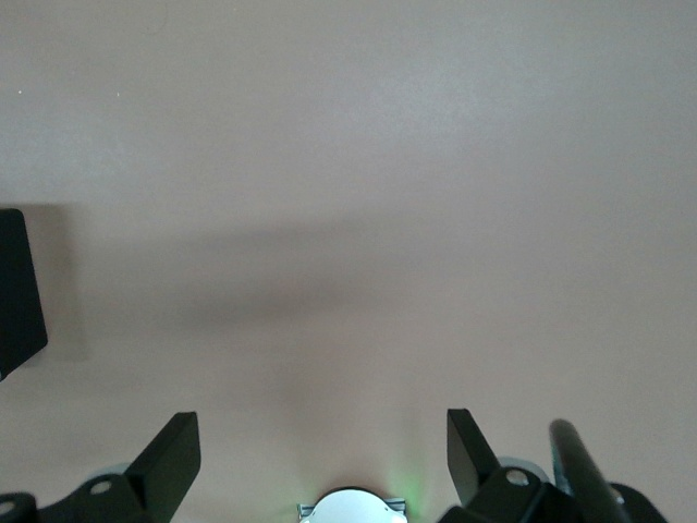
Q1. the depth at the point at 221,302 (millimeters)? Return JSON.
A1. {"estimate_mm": 651}

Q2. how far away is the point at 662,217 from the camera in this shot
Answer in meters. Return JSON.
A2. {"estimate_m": 0.591}

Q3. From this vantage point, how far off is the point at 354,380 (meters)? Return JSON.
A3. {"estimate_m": 0.676}

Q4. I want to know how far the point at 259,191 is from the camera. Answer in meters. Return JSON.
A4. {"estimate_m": 0.605}

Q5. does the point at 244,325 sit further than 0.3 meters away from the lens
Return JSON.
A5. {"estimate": true}

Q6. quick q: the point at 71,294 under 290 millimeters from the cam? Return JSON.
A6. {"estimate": false}

